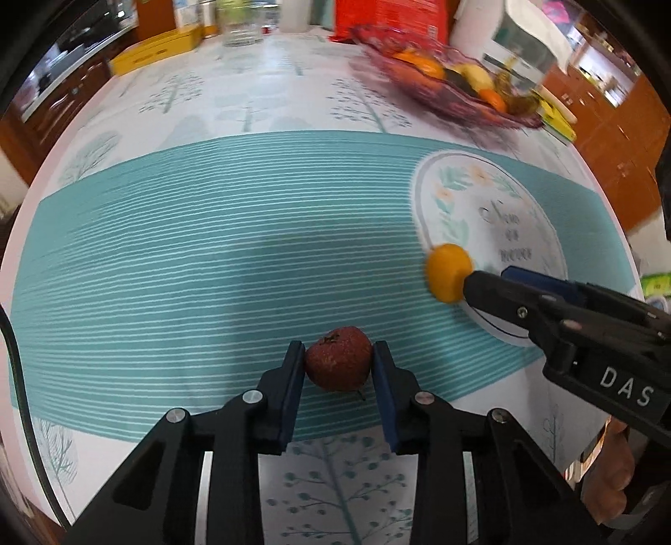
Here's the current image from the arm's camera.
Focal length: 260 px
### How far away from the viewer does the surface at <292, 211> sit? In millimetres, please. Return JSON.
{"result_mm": 165}

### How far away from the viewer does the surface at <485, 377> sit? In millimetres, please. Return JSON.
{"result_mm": 144}

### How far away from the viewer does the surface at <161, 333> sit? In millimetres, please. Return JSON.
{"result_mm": 124}

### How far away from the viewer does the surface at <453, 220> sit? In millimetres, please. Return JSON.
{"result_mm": 186}

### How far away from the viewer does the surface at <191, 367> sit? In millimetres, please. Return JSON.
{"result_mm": 121}

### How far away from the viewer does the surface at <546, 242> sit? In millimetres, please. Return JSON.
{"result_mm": 205}

